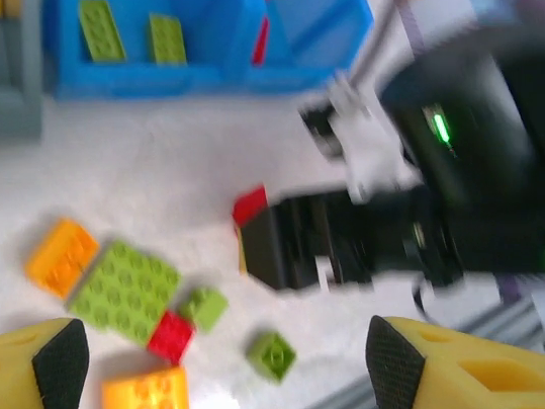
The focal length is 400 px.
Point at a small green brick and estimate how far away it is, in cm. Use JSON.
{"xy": [271, 354], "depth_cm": 34.5}
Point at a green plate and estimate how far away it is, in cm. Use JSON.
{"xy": [123, 289], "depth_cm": 30.2}
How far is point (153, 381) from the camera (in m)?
0.276
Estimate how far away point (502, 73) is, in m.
0.143
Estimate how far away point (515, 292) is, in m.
0.613
